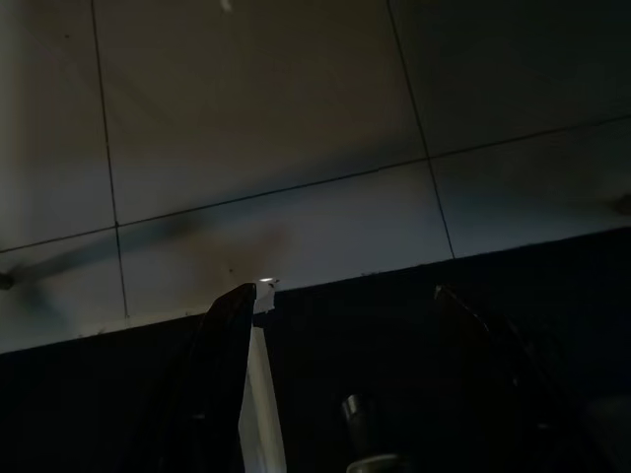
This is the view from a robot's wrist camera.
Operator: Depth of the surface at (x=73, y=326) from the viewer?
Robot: 0.579 m
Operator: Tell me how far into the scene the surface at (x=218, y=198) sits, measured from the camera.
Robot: 0.594 m
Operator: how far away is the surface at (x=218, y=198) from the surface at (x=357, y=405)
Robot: 0.346 m
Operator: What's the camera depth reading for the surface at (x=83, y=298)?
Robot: 0.585 m
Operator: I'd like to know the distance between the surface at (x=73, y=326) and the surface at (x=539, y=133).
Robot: 0.722 m
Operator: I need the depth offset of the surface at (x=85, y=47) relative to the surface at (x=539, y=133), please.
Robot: 0.090 m
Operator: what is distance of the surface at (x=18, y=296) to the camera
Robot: 0.594 m
